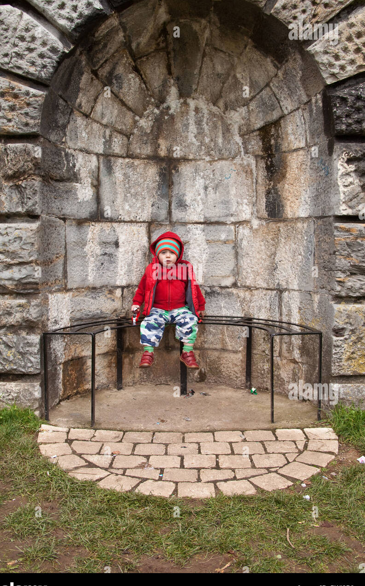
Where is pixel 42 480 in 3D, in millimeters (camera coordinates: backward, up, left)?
(-2572, -1091, 818)

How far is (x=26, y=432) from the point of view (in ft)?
10.3

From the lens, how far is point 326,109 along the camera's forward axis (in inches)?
136

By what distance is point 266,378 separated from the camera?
14.2 feet

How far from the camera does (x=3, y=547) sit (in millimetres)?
2066

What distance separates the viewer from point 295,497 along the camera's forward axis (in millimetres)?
2425

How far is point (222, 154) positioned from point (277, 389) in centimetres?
239

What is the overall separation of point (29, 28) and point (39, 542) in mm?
3244

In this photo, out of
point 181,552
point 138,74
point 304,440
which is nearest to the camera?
point 181,552

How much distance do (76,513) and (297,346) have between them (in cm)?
245

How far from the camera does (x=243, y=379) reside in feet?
14.6

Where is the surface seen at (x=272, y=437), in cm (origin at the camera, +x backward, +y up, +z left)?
(-316, -103, -64)

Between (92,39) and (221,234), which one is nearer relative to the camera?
(92,39)

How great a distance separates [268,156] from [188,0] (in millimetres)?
1473

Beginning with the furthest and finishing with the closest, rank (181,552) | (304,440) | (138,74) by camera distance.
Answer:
1. (138,74)
2. (304,440)
3. (181,552)

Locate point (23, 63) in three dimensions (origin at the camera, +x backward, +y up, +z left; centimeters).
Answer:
(-316, 164, 114)

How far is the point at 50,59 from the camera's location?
3.19m

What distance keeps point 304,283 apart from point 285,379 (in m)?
0.95

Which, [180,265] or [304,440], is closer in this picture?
[304,440]

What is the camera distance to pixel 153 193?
4507 mm

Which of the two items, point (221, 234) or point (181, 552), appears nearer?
point (181, 552)

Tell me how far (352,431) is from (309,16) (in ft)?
9.90

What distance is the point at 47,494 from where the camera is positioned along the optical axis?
2463mm
